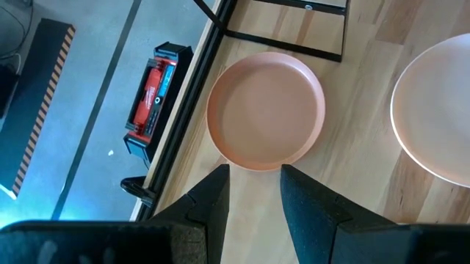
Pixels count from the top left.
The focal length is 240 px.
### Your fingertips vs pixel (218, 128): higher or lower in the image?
Lower.

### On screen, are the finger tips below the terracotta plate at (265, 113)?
Yes.

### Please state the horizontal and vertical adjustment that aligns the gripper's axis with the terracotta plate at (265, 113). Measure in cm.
Right 3.5 cm; down 4.4 cm.

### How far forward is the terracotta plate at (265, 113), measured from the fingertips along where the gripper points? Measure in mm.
275 mm.

